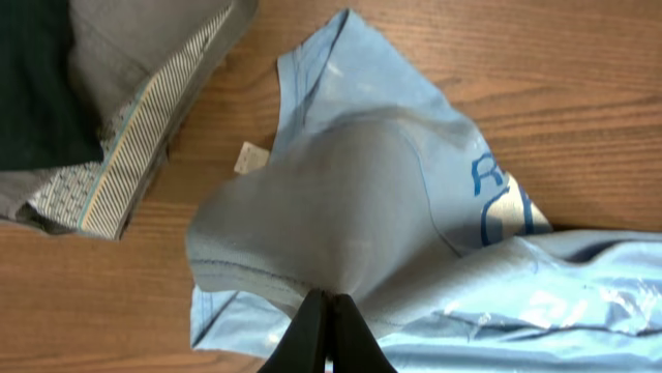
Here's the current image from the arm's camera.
[request] Given pixel 321,101 and pixel 503,312, return the one closer to the camera.
[reply] pixel 321,101
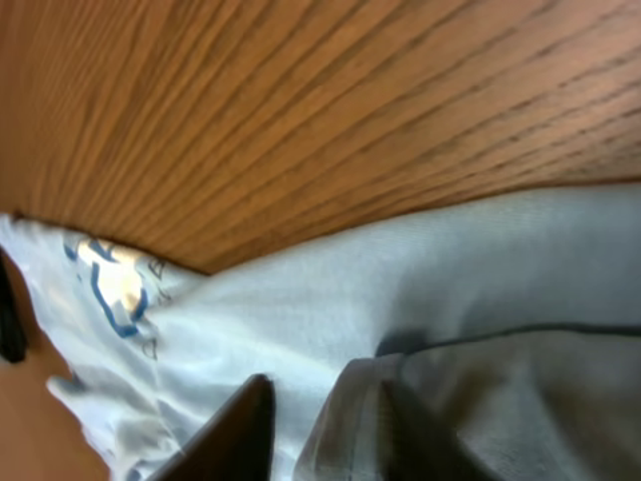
[request] Given pixel 2,88 and pixel 95,146, return the one closer to the camera.
[reply] pixel 95,146
